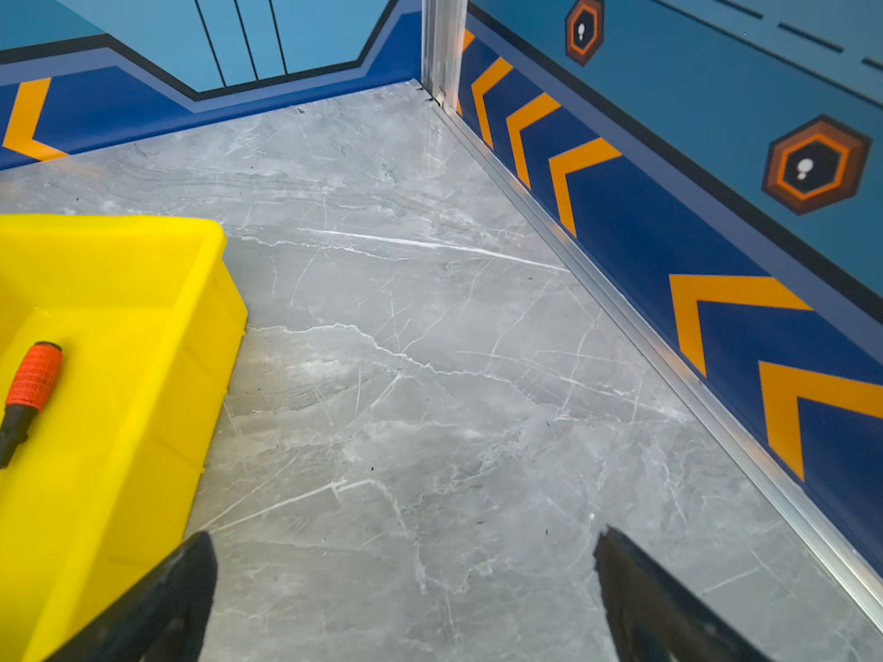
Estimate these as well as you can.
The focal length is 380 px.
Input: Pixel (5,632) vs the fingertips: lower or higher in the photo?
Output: lower
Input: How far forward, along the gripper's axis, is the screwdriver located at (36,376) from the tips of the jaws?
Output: about 5.6 inches
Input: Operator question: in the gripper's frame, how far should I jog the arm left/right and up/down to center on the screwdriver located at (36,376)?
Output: left: 9.0 inches; down: 1.7 inches
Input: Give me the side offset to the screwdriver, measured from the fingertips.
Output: left: 9.0 inches
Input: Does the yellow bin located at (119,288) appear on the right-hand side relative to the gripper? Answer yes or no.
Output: no
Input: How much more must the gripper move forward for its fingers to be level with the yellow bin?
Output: about 7.6 inches
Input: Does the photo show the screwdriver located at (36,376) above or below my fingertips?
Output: above
